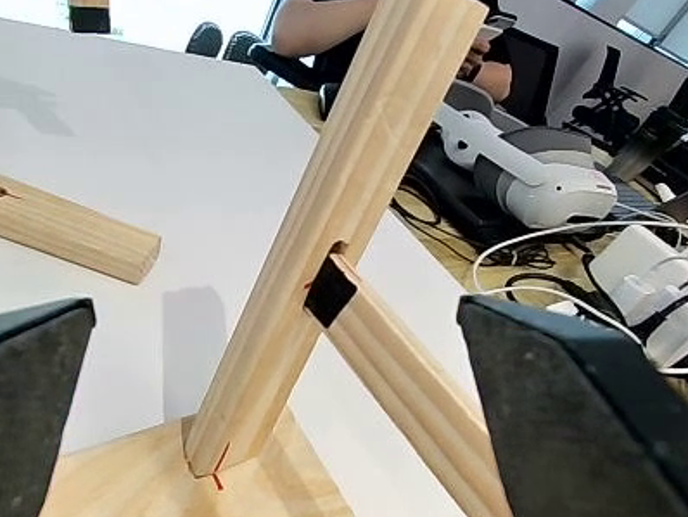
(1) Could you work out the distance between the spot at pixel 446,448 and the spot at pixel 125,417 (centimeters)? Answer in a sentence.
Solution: The distance is about 16.7 cm.
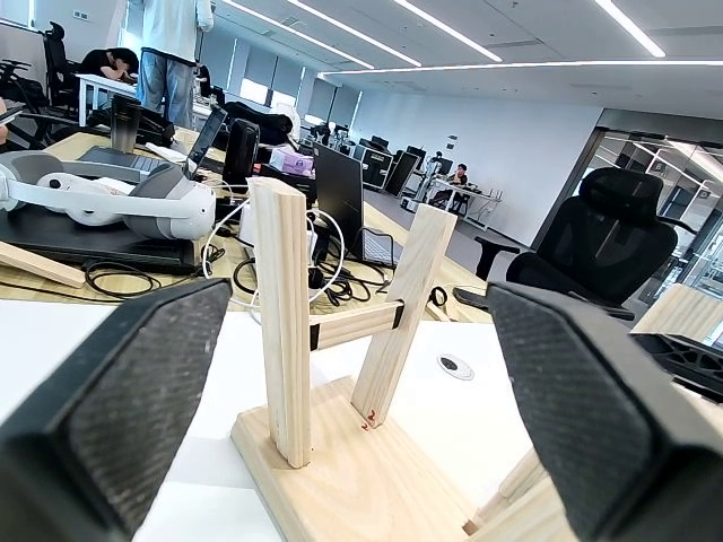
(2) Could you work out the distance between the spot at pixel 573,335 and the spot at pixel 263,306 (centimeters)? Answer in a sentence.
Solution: The distance is about 17.7 cm.
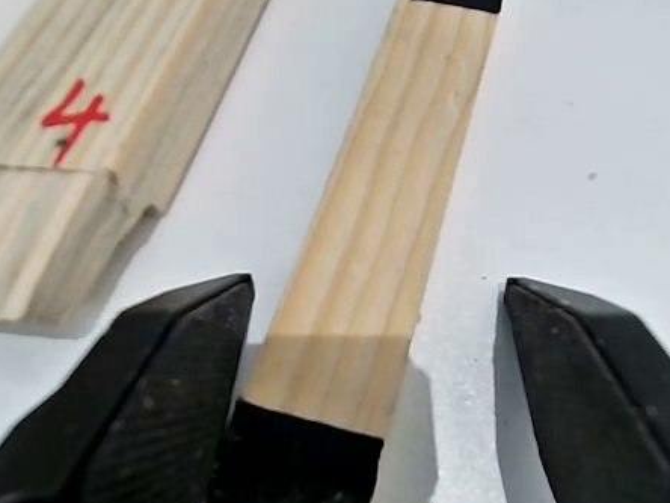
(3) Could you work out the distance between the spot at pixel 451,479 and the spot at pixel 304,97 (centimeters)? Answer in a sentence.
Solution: The distance is about 10.8 cm.
